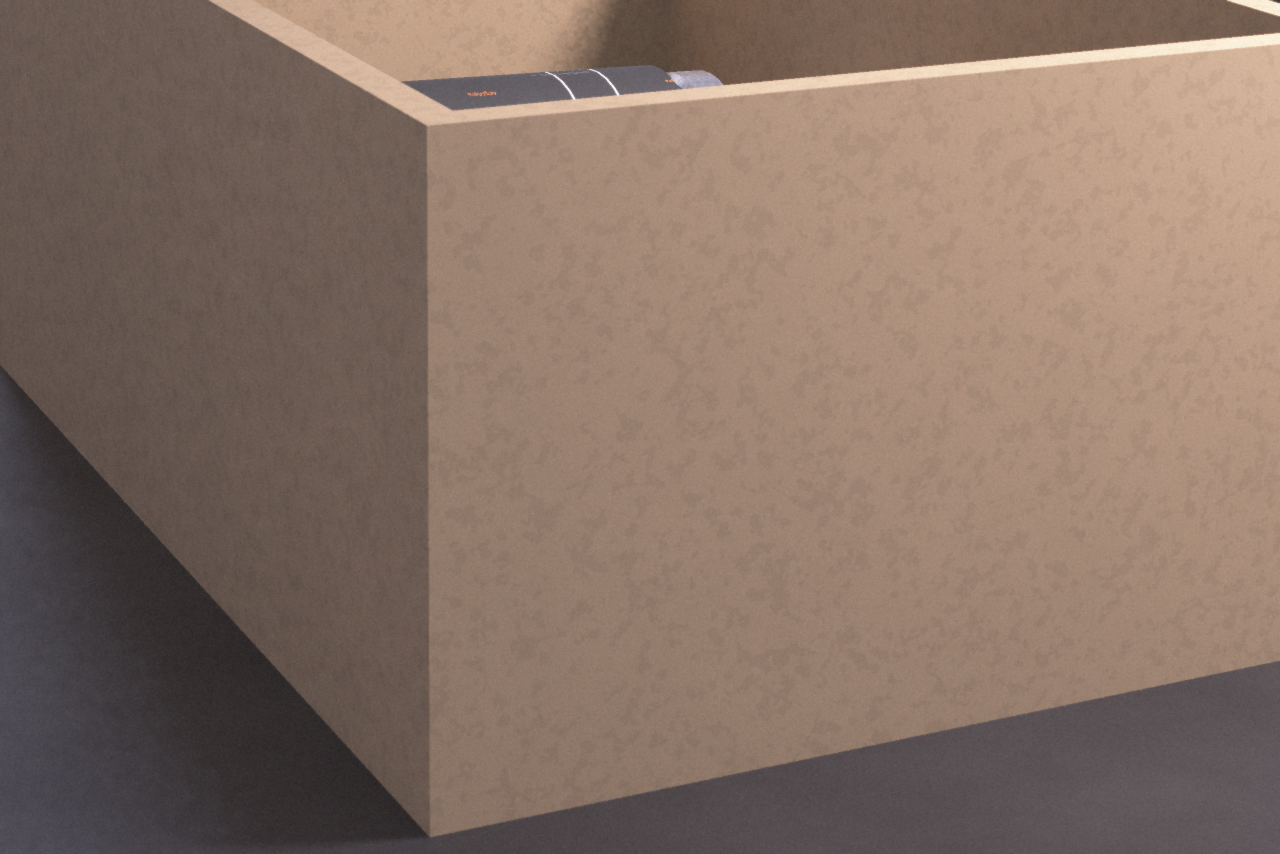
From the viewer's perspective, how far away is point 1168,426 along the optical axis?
747 mm

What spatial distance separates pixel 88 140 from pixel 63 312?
73 millimetres

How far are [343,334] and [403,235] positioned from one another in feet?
0.167

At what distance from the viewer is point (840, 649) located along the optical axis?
722 mm

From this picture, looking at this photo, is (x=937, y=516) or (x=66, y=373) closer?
(x=937, y=516)

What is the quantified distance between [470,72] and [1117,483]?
371 millimetres

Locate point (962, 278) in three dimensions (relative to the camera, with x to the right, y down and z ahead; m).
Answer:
(0.077, -0.036, 0.703)

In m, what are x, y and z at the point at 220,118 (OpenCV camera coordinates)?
(-0.108, -0.079, 0.753)

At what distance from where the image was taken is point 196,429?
2.650 ft

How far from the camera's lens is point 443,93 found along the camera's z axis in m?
0.876

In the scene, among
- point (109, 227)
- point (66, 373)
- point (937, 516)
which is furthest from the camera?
point (66, 373)

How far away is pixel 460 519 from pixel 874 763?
0.133m

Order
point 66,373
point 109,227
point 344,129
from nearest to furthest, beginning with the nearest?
point 344,129
point 109,227
point 66,373

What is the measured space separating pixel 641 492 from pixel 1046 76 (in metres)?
0.138

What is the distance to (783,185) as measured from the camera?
673mm

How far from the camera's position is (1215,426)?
754mm

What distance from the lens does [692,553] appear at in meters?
0.693

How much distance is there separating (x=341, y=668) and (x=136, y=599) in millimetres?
111

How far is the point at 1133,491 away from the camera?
0.748 meters

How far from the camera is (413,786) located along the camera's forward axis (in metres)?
0.690

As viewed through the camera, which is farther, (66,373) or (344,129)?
(66,373)

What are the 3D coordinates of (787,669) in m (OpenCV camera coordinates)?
(0.036, 0.059, 0.716)

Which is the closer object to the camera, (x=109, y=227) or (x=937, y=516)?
(x=937, y=516)
